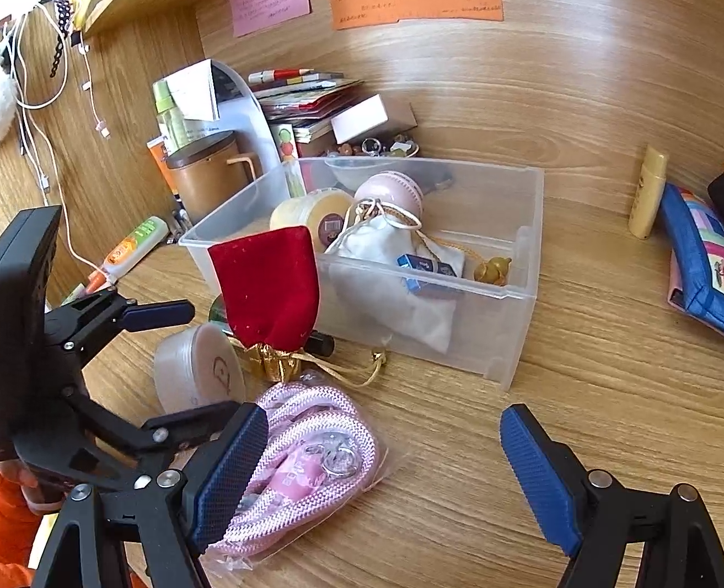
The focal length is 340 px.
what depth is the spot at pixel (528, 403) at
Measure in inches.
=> 7.0 inches
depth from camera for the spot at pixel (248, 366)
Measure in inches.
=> 8.5 inches
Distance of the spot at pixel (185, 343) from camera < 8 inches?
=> yes
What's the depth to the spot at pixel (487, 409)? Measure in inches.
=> 7.1 inches
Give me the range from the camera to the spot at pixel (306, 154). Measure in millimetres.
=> 371 millimetres
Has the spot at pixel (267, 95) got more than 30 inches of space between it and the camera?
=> no
